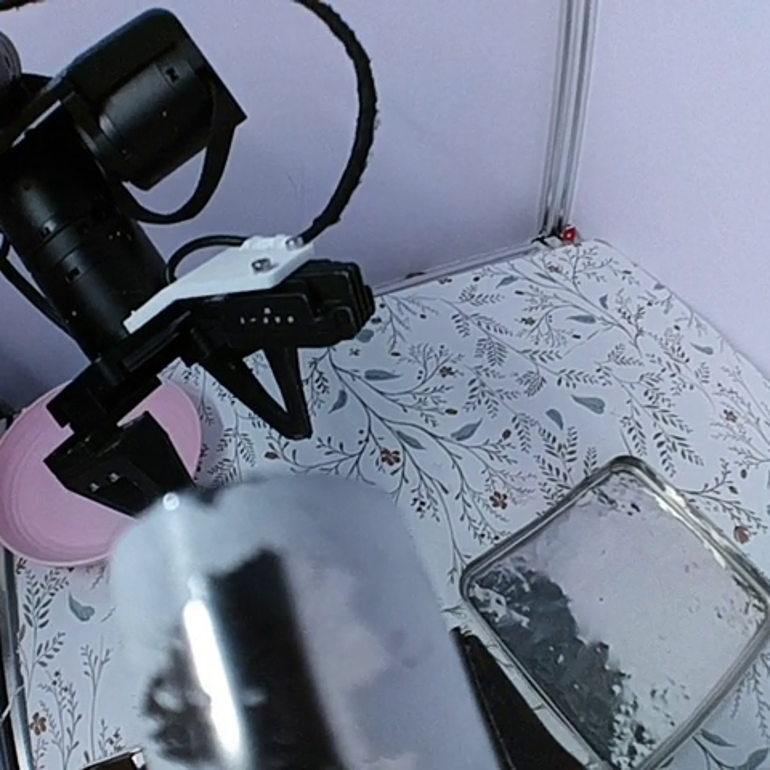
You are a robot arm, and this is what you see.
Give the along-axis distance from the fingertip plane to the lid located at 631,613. 0.150 meters more.
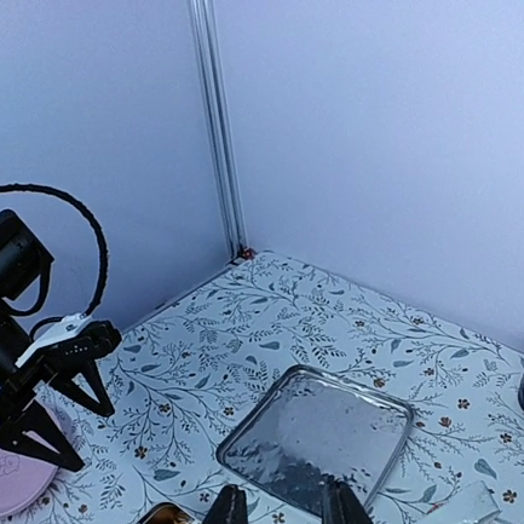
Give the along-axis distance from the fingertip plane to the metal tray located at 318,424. 0.305 meters more.
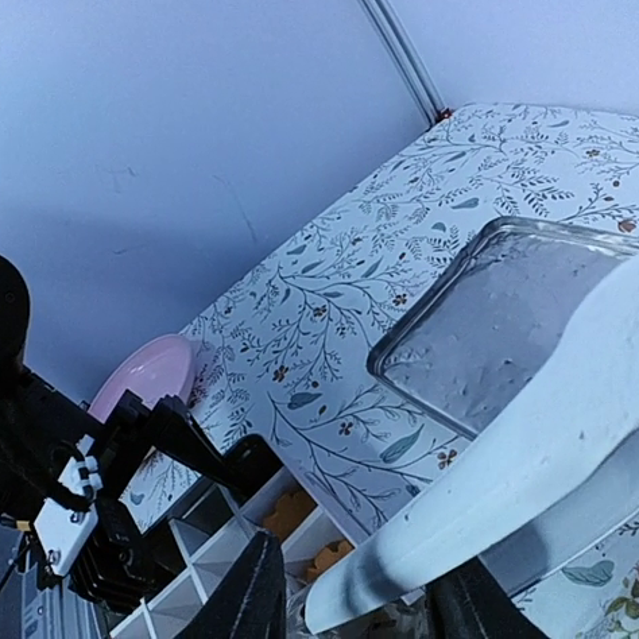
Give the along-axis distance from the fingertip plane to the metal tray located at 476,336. 0.217 meters more.
